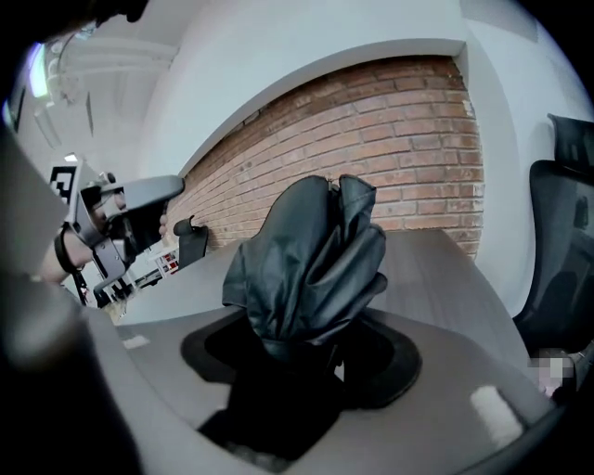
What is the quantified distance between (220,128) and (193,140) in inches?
11.47

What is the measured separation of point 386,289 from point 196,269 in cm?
78.5

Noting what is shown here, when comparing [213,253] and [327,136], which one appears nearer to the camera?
[327,136]

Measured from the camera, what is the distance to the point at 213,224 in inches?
43.03

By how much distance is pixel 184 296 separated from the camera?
15.22 inches

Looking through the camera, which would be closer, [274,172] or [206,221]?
[274,172]

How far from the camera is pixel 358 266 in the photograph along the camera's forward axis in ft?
0.238

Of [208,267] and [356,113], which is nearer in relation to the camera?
[356,113]

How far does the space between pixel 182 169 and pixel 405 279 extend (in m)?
1.434

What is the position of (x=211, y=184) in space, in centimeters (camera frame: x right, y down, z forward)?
(-66.6, -38.6, 92.3)

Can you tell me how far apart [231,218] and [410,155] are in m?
1.054

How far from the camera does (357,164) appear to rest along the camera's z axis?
477 millimetres

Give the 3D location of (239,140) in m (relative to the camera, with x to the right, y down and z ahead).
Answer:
(-0.336, -0.537, 0.671)

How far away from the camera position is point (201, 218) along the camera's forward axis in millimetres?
1166

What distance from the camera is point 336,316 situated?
0.228 ft

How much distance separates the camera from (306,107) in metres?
0.463

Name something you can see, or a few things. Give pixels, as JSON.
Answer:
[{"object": "umbrella", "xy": [311, 264]}]

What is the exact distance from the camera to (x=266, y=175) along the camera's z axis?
684mm
